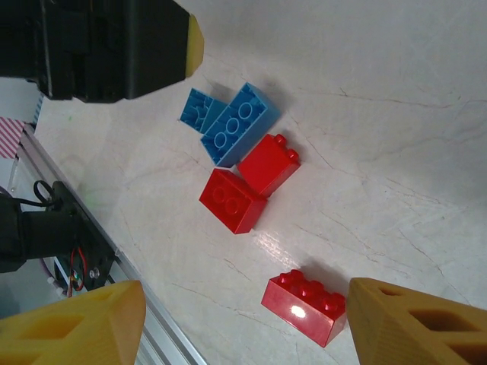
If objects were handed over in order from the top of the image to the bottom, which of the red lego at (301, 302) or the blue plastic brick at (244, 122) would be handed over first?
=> the blue plastic brick
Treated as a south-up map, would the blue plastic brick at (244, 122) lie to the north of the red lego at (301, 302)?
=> no
